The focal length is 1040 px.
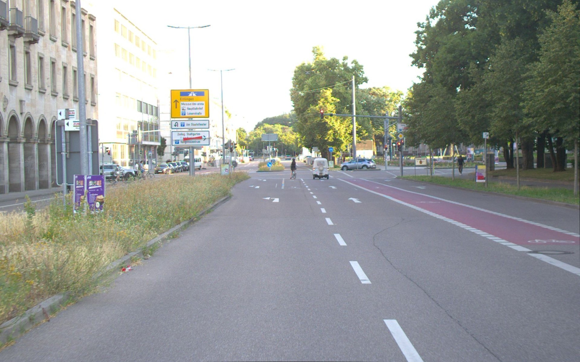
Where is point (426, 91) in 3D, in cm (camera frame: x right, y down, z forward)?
(1052, -647, 7863)

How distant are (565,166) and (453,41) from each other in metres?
11.3

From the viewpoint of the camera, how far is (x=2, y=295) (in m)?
8.50

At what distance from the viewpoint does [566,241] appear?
67.0 ft

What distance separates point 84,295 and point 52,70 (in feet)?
198

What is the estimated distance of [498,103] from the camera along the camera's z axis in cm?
5845

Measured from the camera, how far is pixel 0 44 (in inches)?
2239

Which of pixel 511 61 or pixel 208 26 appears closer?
pixel 511 61

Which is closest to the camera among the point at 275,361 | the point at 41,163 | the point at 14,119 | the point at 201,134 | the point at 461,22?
the point at 275,361

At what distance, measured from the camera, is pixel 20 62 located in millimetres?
61686

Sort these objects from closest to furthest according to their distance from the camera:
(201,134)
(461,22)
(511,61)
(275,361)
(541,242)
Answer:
(275,361) < (541,242) < (511,61) < (201,134) < (461,22)

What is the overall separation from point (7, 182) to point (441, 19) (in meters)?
35.9

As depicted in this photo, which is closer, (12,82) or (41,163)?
(12,82)

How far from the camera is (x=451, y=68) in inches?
2761

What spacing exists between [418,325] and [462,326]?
43cm

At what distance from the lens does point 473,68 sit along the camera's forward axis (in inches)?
2805

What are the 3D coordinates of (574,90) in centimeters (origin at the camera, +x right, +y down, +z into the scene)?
(1054, -320, 3809)

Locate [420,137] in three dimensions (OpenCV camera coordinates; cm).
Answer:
(1003, -302, 7832)

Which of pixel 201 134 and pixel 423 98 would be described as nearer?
pixel 201 134

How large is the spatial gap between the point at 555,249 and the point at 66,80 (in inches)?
2303

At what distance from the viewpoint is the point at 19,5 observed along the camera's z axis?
61867mm

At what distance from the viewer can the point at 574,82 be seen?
38294 mm

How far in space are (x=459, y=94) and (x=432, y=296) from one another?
60597 mm
